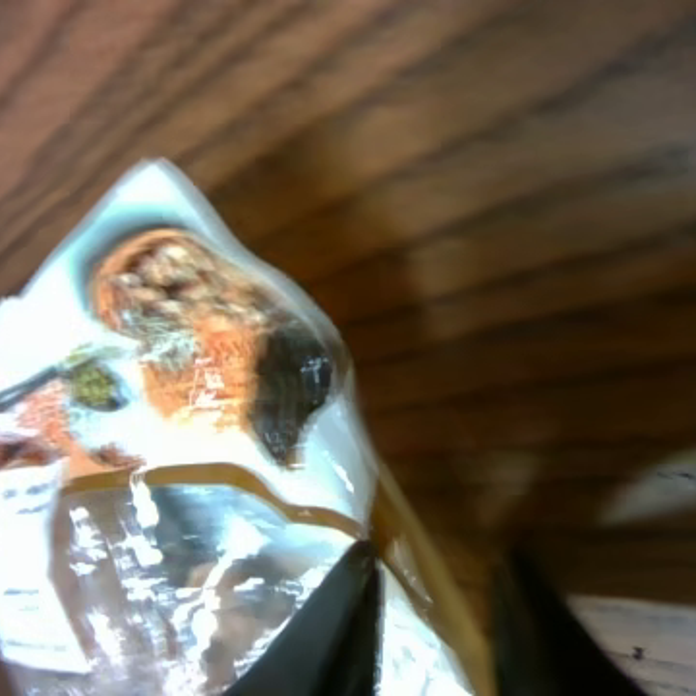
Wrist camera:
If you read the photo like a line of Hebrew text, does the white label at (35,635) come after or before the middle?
After

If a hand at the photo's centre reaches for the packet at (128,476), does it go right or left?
Left

